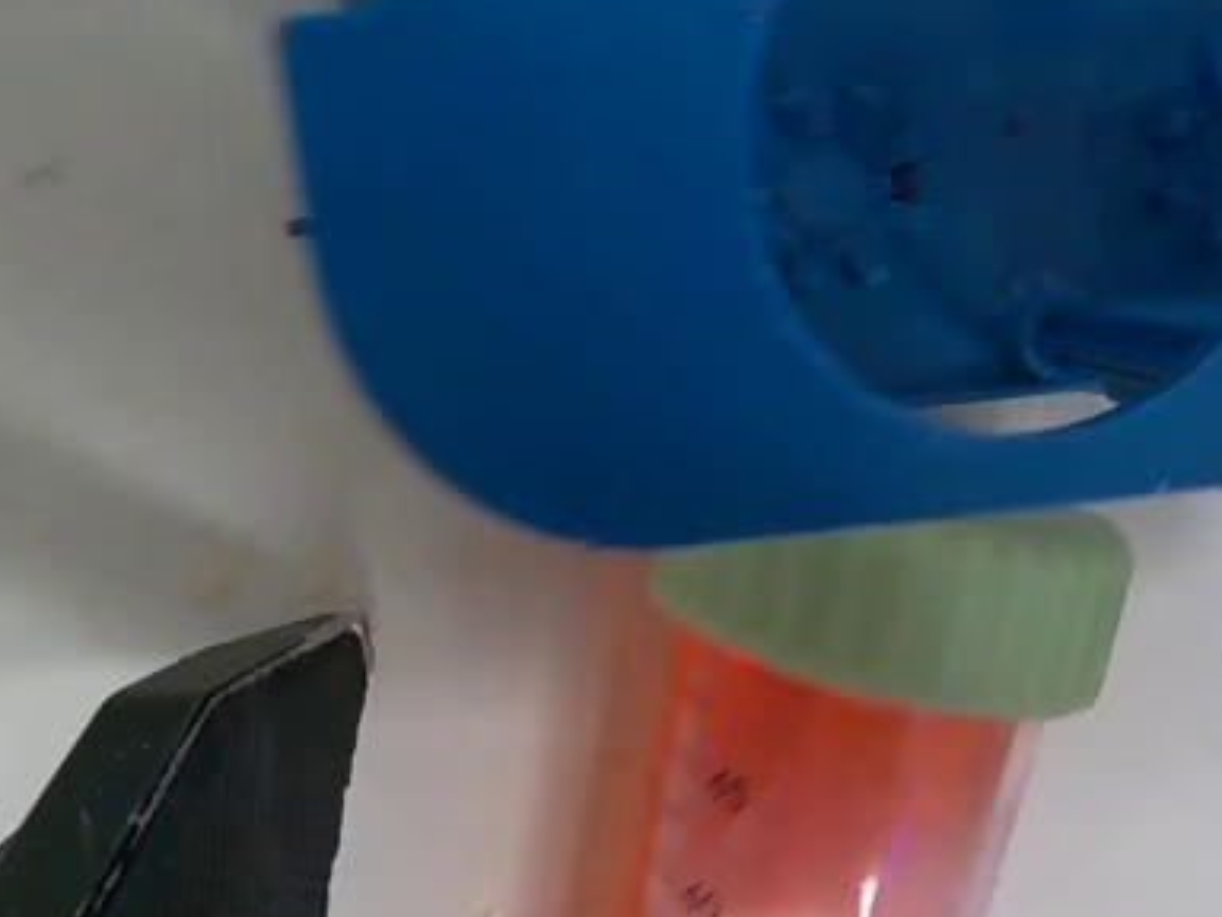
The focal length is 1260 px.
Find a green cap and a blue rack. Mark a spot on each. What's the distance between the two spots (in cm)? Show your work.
Green cap: at (981, 616), depth ≈ 9.3 cm
Blue rack: at (698, 163), depth ≈ 6.9 cm
Difference in the image plane ≈ 3.4 cm
Depth difference = 9.3 - 6.9 = 2.4 cm
Distance = √(difference in the image plane² + depth difference²) = √(3.4² + 2.4²) = 4.2 cm
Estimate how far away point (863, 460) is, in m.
0.07
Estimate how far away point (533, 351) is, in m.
0.07
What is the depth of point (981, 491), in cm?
7.5
